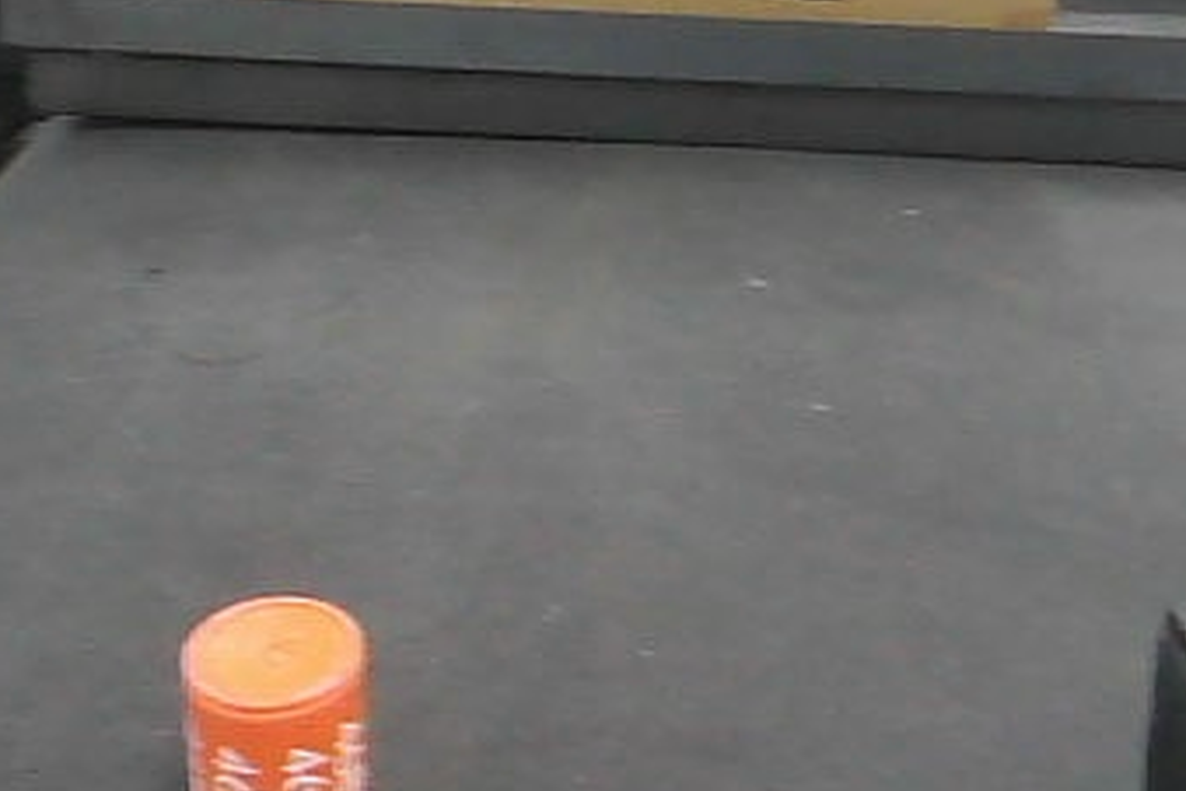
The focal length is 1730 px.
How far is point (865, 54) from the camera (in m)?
0.951
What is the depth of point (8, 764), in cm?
52.7
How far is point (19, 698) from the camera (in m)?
0.555
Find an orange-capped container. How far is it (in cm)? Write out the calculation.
Position in the image: (271, 663)
Edge pixels: (190, 771), (364, 765)
Size in the image = √((364 − 190)² + (771 − 765)²) = 174 px
Real size ≈ 4.5 cm
Depth = focal length × real size / size in the image = 1730 × 4.5 / 174 = 44.7 cm
